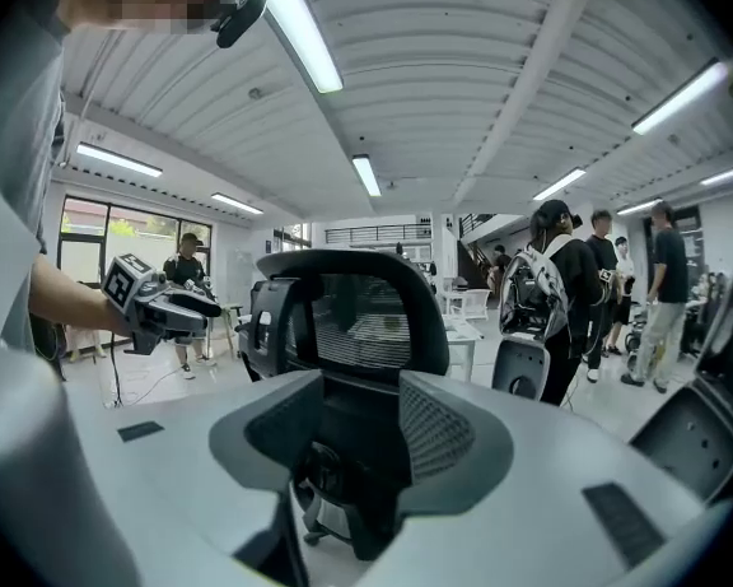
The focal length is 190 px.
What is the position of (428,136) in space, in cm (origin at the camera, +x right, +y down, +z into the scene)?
(81.0, -197.5, 194.2)

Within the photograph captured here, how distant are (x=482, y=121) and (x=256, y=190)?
377.8 centimetres

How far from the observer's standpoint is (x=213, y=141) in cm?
158.2

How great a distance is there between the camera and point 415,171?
285.3 centimetres

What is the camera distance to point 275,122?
155.2cm

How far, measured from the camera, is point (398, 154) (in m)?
2.37

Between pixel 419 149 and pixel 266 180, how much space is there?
8.619ft

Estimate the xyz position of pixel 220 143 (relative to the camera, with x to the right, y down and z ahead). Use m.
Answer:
(-1.868, -1.904, 1.651)

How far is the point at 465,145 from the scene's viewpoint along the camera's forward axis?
2.04 meters

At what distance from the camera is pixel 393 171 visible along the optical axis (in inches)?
112.94

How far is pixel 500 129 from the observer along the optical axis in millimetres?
1455

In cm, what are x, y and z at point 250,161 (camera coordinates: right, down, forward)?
(-173.4, -195.7, 219.5)

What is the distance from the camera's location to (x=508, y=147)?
187.1 centimetres

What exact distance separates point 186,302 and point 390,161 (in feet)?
10.34

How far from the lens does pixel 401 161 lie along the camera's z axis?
2551 mm

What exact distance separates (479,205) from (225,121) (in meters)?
5.04
